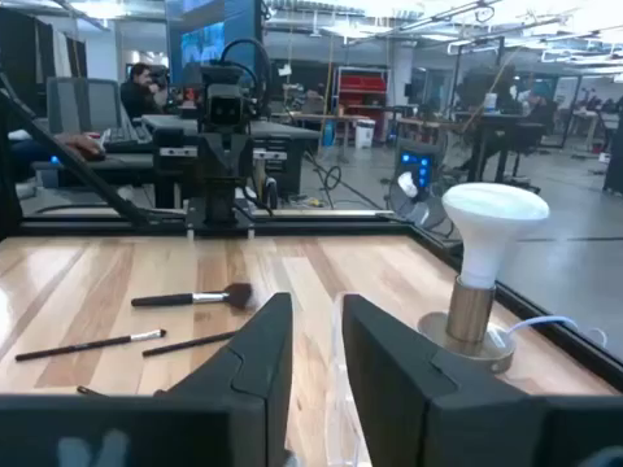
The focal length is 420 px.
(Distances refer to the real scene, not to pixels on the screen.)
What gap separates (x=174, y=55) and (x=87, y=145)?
2.186 ft

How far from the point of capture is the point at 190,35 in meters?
1.37

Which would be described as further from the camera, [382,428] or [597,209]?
[597,209]

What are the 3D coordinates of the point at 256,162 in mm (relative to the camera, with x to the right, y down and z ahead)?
(-79, -100, 596)

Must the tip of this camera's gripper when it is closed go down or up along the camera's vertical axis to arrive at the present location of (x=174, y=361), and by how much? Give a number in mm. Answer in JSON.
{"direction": "down", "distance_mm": 105}

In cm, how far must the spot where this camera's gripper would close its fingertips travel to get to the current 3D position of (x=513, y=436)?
6.9

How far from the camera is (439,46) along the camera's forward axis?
4.76m

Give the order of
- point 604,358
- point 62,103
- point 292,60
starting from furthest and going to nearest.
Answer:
1. point 292,60
2. point 62,103
3. point 604,358

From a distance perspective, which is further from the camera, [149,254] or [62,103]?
[62,103]

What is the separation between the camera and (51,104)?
8.094 ft

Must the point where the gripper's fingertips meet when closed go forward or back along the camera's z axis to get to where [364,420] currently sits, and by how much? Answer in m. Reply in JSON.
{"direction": "back", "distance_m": 0.021}

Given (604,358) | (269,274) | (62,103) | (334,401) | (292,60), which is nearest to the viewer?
(334,401)

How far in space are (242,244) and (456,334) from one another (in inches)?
15.27

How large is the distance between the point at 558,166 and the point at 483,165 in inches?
53.17

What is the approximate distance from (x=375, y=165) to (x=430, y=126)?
0.74m

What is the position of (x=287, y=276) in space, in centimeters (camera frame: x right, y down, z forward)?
(-3.6, 6.3, 60.6)

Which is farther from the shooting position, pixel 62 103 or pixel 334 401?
pixel 62 103

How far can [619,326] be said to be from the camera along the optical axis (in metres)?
2.39

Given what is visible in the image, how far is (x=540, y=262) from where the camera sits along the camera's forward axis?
126.26 inches

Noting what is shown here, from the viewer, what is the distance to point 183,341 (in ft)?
1.41

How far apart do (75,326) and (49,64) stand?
3.85 meters

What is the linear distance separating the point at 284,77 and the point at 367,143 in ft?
3.84

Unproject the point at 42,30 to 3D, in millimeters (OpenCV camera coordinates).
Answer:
(-2297, -1734, 3395)

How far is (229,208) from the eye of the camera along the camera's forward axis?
744mm

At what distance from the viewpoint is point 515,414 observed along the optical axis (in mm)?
43

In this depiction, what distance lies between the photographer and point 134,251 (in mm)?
648

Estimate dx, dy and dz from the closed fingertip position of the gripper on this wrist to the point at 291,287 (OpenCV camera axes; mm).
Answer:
(-30, 54, 465)
